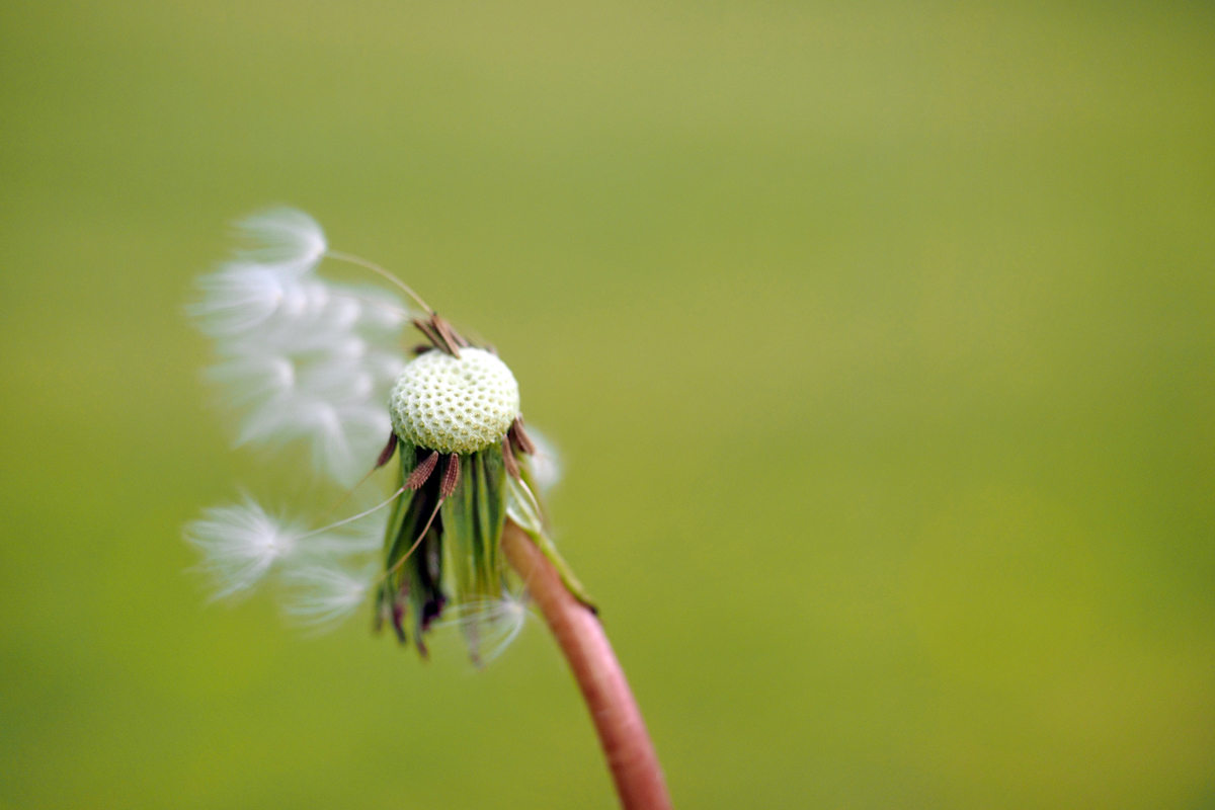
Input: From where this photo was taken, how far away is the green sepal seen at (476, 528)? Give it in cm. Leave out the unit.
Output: 6.8
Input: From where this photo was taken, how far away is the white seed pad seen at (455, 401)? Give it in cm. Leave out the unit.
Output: 6.3
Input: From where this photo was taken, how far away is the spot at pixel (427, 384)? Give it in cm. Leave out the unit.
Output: 6.4
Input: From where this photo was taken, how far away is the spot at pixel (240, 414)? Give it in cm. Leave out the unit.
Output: 9.2
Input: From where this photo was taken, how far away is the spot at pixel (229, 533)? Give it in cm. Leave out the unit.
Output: 8.1
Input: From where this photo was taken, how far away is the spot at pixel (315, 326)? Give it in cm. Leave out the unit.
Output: 9.1
